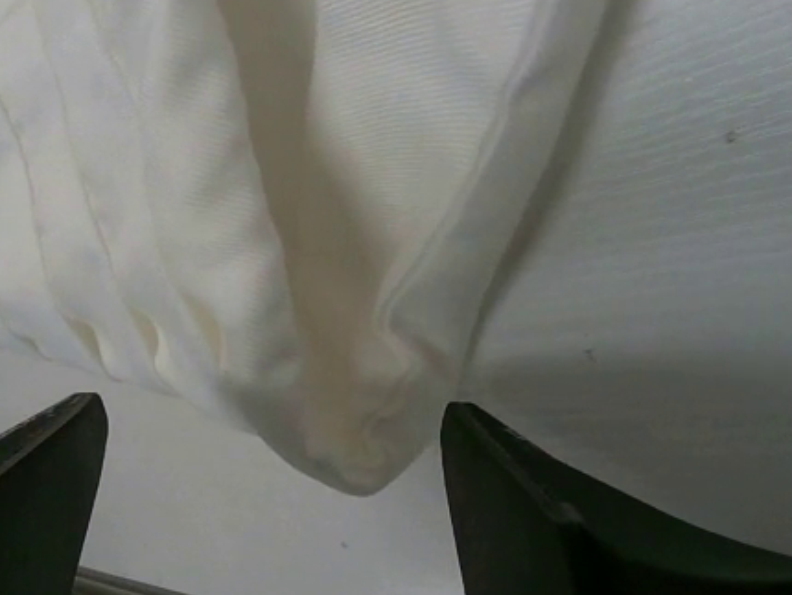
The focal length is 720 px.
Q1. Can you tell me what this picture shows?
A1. A piece of cream-white fabric with stitched pleats and a folded edge lies on a pale surface, with dark gripper fingers reaching in from the bottom.

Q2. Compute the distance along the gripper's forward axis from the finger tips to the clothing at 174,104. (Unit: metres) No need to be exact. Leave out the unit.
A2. 0.06

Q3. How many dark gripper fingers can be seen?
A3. Two

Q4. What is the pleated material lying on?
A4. A pale, whitish surface

